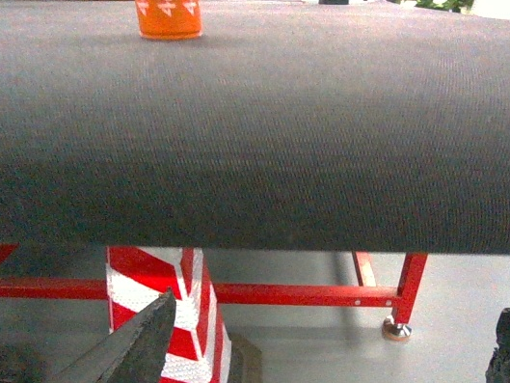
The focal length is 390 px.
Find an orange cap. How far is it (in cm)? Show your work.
Position in the image: (168, 11)
Edge pixels: (136, 11), (200, 11)
Apparent size = 200 - 136 = 64 px
Physical size ≈ 4.6 cm
Depth = focal length × physical size / apparent size = 390 × 4.6 / 64 = 28.0 cm
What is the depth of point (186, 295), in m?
0.630
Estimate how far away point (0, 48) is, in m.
0.239
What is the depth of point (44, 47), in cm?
24.5
